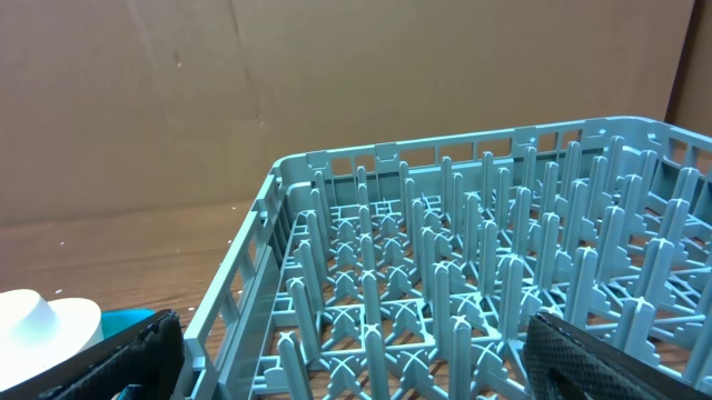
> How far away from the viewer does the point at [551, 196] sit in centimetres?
41
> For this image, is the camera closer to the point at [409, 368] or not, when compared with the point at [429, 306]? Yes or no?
yes
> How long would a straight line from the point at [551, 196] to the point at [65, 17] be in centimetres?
69
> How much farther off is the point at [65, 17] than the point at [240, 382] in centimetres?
26
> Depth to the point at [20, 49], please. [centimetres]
53
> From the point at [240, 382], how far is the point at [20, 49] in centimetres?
61
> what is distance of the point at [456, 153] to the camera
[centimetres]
50
